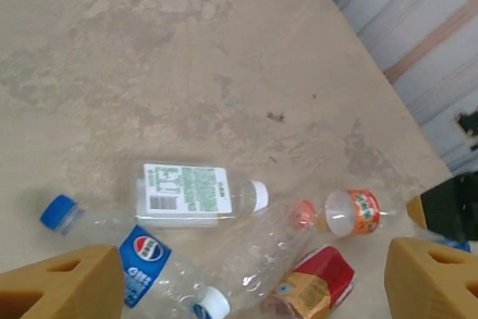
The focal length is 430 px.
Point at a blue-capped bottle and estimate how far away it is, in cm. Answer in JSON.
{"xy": [166, 285], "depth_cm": 36.3}
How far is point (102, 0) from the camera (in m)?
0.582
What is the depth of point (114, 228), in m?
0.377
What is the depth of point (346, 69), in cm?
78.2
